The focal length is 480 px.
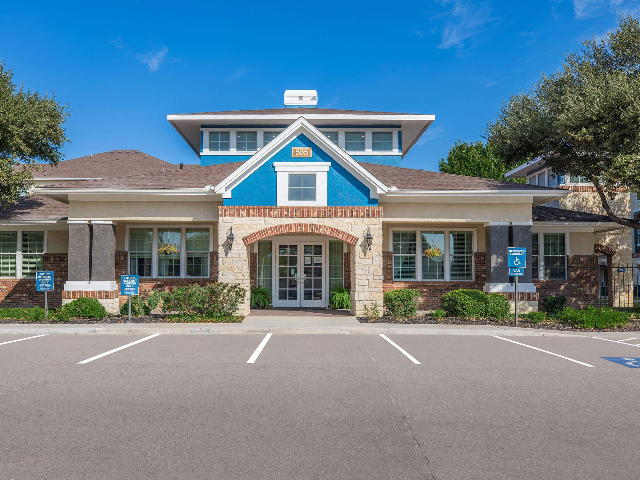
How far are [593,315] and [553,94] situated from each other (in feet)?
25.9

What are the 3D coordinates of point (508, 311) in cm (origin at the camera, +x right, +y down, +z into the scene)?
(610, 233, 1574)

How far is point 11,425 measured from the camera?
5.13 meters

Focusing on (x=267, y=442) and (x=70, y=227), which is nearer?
(x=267, y=442)

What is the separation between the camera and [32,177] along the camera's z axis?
15.8m

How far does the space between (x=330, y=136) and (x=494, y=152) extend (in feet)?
23.0

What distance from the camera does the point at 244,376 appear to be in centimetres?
764

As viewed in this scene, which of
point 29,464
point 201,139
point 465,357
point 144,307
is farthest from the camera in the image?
point 201,139

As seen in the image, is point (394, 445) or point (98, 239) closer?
point (394, 445)

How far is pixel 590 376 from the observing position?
7974mm

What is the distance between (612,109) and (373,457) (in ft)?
48.0

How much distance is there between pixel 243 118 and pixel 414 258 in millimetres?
9540

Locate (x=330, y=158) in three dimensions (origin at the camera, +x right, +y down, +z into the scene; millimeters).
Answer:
(343, -2731, 16045)

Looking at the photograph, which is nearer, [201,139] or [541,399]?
[541,399]

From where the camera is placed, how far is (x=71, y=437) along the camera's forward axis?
4780 millimetres

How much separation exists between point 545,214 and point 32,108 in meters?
19.1

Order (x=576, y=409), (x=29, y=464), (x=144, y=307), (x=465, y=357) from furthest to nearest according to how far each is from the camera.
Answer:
(x=144, y=307) → (x=465, y=357) → (x=576, y=409) → (x=29, y=464)

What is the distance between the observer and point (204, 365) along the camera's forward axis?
8511 mm

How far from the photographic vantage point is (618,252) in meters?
21.7

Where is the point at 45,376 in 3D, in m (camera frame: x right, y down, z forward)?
(-4.38, 2.17, 7.48)

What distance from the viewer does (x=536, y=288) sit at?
18.8 m

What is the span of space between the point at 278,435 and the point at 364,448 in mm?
916

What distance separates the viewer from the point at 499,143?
61.2 feet
